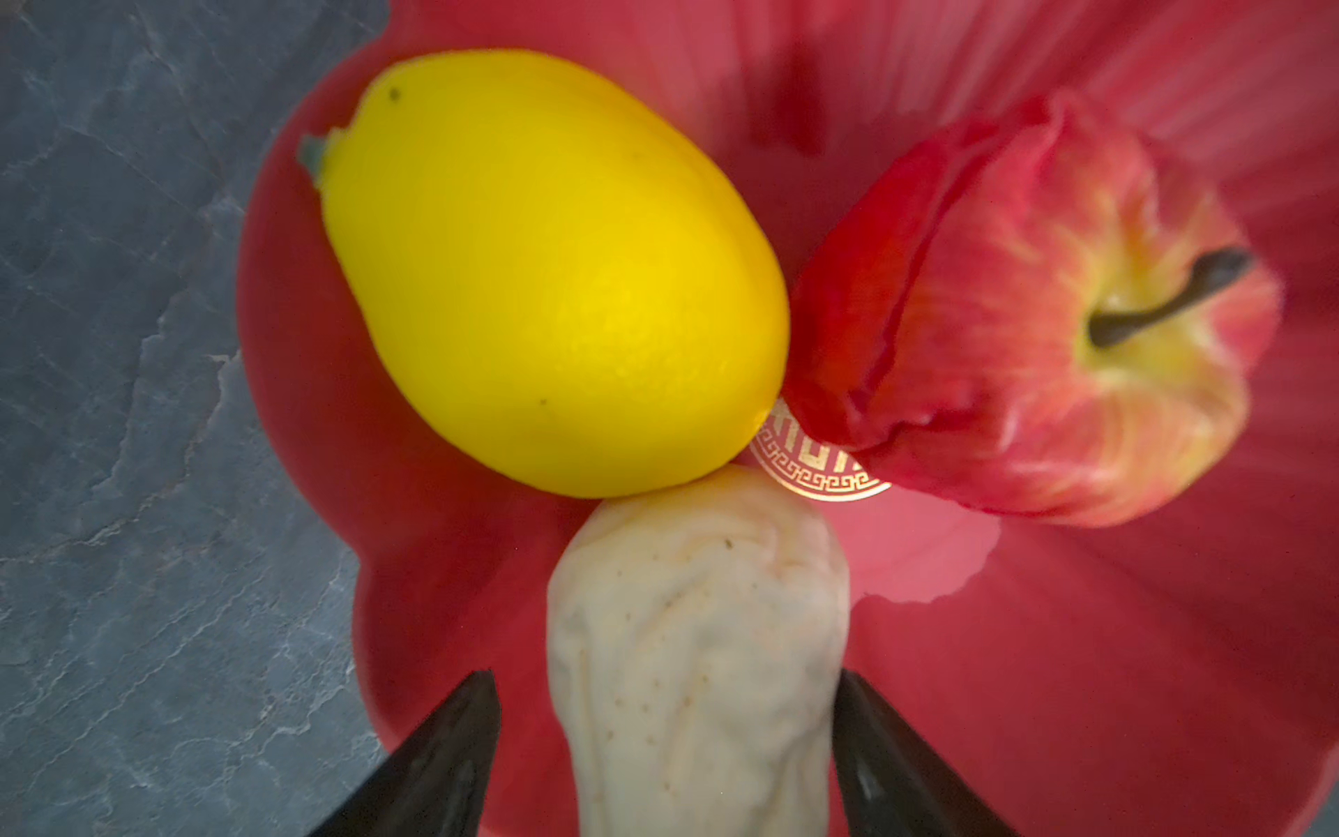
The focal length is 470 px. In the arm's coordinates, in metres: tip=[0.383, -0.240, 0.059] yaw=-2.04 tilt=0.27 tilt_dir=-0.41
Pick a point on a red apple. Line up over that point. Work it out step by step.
Red apple: at (1015, 327)
Where the gripper would land: (663, 566)
Gap right in the image ≈ 0.049 m
Gap up in the image ≈ 0.067 m
Image right, in the arm's axes = (cos(yaw), sin(yaw)) = (cos(-2.04), sin(-2.04)) = (-0.452, -0.892)
Image up, in the arm's axes = (-sin(yaw), cos(yaw)) = (0.892, -0.452)
Move = gap right × image right + gap up × image up = 0.049 × (-0.452, -0.892) + 0.067 × (0.892, -0.452) = (0.038, -0.074) m
New position = tip + move = (0.383, -0.240) + (0.038, -0.074) = (0.421, -0.314) m
Length of the move = √(0.038² + (-0.074)²) = 0.083 m
Lined up already (within 0.02 m)? 0.083 ≥ 0.02, so no
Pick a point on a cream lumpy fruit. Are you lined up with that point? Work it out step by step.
Cream lumpy fruit: at (696, 580)
Where the gripper would land: (663, 566)
Gap right in the image ≈ 0.006 m
Gap up in the image ≈ 0.030 m (measured in the arm's xy plane; from this camera angle, the point appears below the landing spot)
Image right, in the arm's axes = (cos(yaw), sin(yaw)) = (cos(-2.04), sin(-2.04)) = (-0.452, -0.892)
Image up, in the arm's axes = (-sin(yaw), cos(yaw)) = (0.892, -0.452)
Move = gap right × image right + gap up × image up = 0.006 × (-0.452, -0.892) + 0.030 × (0.892, -0.452) = (0.024, -0.019) m
New position = tip + move = (0.383, -0.240) + (0.024, -0.019) = (0.407, -0.259) m
Length of the move = √(0.024² + (-0.019)²) = 0.031 m
Lined up (within 0.02 m)? 0.031 ≥ 0.02, so no
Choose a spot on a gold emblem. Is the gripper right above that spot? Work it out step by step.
Gold emblem: at (804, 463)
Where the gripper would land: (663, 566)
Gap right in the image ≈ 0.041 m
Gap up in the image ≈ 0.031 m
Image right, in the arm's axes = (cos(yaw), sin(yaw)) = (cos(-2.04), sin(-2.04)) = (-0.452, -0.892)
Image up, in the arm's axes = (-sin(yaw), cos(yaw)) = (0.892, -0.452)
Move = gap right × image right + gap up × image up = 0.041 × (-0.452, -0.892) + 0.031 × (0.892, -0.452) = (0.009, -0.051) m
New position = tip + move = (0.383, -0.240) + (0.009, -0.051) = (0.392, -0.291) m
Length of the move = √(0.009² + (-0.051)²) = 0.052 m
Lined up (within 0.02 m)? 0.052 ≥ 0.02, so no
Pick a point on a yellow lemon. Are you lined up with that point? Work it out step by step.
Yellow lemon: at (550, 275)
Where the gripper would land: (663, 566)
Gap right in the image ≈ -0.014 m
Gap up in the image ≈ 0.075 m
Image right, in the arm's axes = (cos(yaw), sin(yaw)) = (cos(-2.04), sin(-2.04)) = (-0.452, -0.892)
Image up, in the arm's axes = (-sin(yaw), cos(yaw)) = (0.892, -0.452)
Move = gap right × image right + gap up × image up = -0.014 × (-0.452, -0.892) + 0.075 × (0.892, -0.452) = (0.073, -0.021) m
New position = tip + move = (0.383, -0.240) + (0.073, -0.021) = (0.456, -0.261) m
Length of the move = √(0.073² + (-0.021)²) = 0.076 m
Lined up (within 0.02 m)? 0.076 ≥ 0.02, so no
